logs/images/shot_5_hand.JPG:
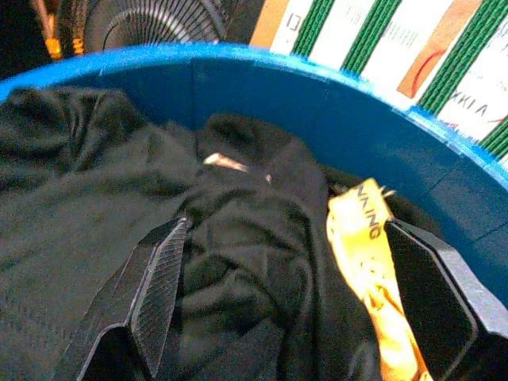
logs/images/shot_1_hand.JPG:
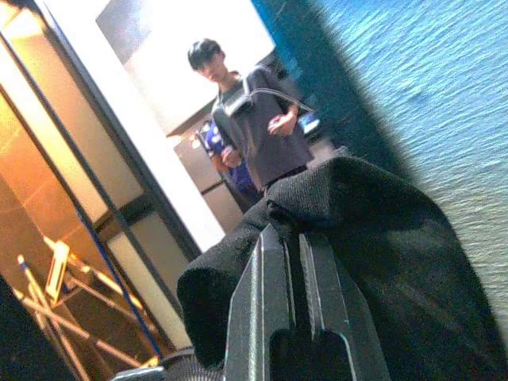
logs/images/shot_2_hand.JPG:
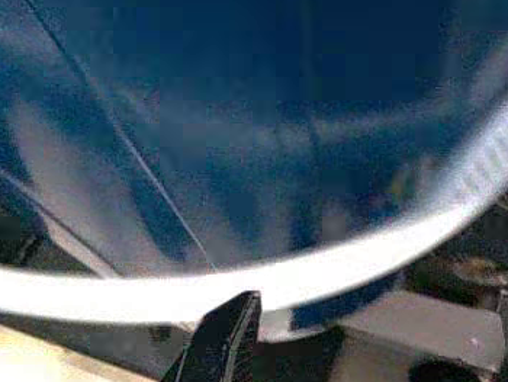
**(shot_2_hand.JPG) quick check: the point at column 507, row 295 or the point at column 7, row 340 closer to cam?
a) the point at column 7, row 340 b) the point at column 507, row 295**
b)

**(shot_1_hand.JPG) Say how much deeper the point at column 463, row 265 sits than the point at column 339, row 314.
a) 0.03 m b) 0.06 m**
a)

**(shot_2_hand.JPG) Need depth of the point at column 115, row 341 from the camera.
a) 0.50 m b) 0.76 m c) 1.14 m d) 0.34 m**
b)

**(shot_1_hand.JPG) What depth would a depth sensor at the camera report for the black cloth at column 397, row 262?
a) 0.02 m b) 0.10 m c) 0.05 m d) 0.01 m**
b)

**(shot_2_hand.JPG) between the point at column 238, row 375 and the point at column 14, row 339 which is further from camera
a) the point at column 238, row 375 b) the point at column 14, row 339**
b)

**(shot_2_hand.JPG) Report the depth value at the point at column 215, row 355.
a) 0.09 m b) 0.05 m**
a)

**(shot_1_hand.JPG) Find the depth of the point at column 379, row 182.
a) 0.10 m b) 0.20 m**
a)

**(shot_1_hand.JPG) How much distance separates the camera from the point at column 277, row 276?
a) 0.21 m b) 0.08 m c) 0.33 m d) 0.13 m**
b)

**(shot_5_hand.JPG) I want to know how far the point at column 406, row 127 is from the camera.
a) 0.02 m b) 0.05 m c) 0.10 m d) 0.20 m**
d)

